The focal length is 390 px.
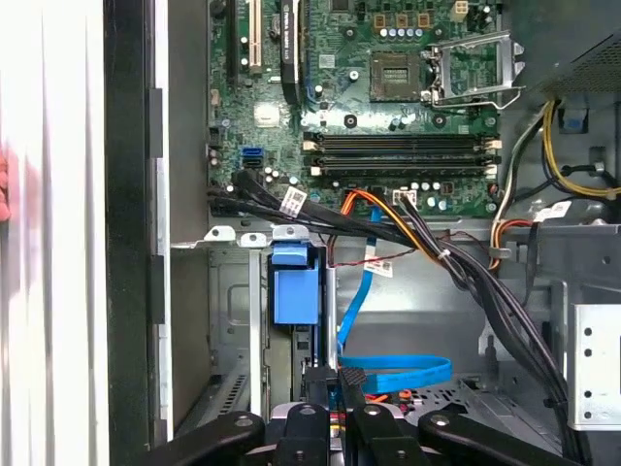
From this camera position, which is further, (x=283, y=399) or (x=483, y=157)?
(x=483, y=157)

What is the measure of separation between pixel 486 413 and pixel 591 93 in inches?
10.07

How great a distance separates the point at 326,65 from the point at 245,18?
0.253ft

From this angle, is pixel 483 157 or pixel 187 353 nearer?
pixel 187 353

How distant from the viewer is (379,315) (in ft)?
1.128

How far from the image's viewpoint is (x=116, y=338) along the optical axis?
170 millimetres

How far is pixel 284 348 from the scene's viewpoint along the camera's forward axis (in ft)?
0.626

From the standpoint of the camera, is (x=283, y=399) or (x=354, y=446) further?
(x=283, y=399)

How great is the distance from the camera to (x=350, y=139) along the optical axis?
0.316 meters

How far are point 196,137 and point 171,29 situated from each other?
0.093m

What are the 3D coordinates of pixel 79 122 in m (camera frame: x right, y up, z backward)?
(-0.208, 0.104, -0.347)

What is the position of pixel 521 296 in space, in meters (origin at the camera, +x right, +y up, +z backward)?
(0.146, -0.040, -0.261)

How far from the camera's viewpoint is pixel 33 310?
13.74 inches

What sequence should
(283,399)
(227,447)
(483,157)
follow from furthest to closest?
1. (483,157)
2. (283,399)
3. (227,447)

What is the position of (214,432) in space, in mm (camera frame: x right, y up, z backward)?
(-25, -52, -101)

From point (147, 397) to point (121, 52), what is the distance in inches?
6.05

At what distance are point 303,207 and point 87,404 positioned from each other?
279 mm

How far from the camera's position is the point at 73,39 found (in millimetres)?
346

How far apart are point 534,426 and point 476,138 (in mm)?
219

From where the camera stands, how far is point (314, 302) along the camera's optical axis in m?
0.186

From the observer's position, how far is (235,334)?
34.0 cm

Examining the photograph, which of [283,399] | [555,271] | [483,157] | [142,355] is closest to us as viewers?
[142,355]

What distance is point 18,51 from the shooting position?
0.346 metres
